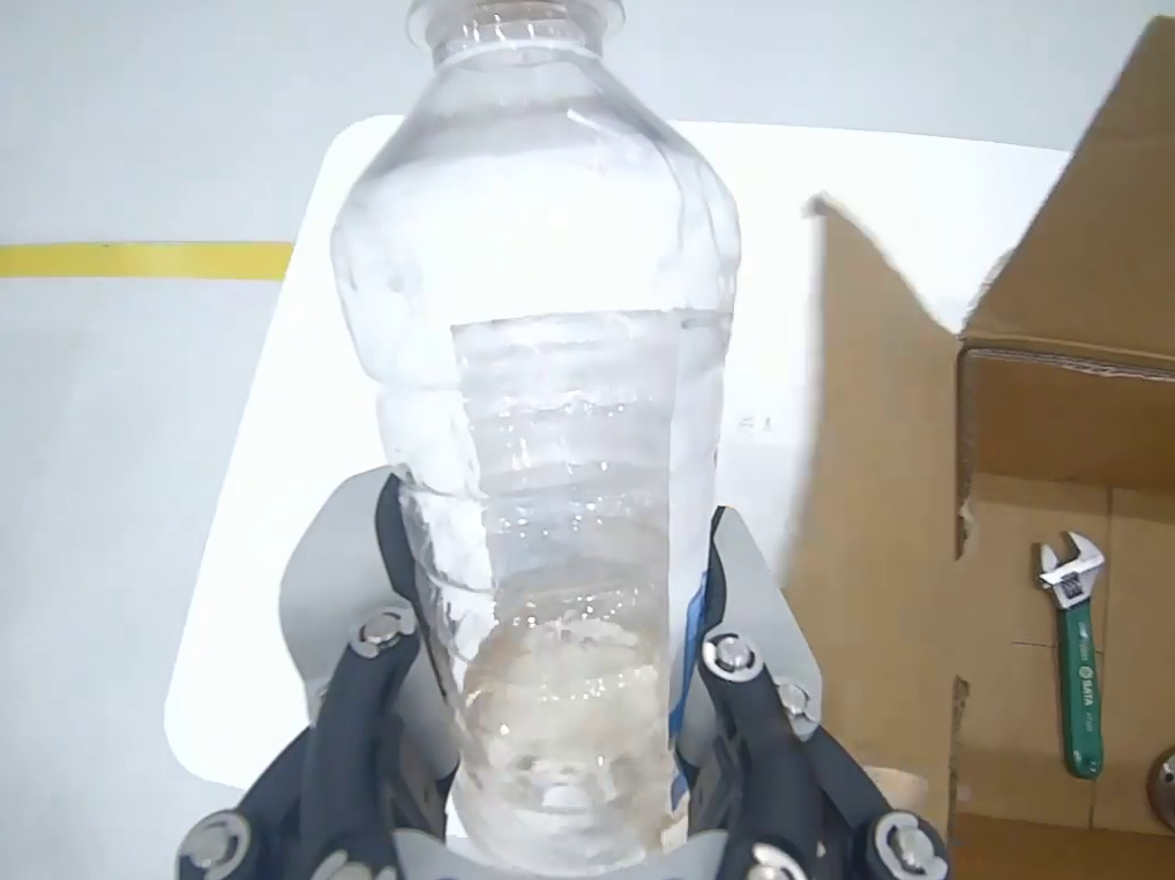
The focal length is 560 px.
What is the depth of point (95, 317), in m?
1.229
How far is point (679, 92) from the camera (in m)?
1.218
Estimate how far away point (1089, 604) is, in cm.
34.4
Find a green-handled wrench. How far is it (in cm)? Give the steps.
Position in the image: (1077, 654)
Edges: (1069, 532), (1069, 772)
Apparent size = 772 - 532 = 240 px
Real size: about 15.5 cm
Distance from the camera = focal length * real size / apparent size = 560 * 15.5 / 240 = 36.2 cm
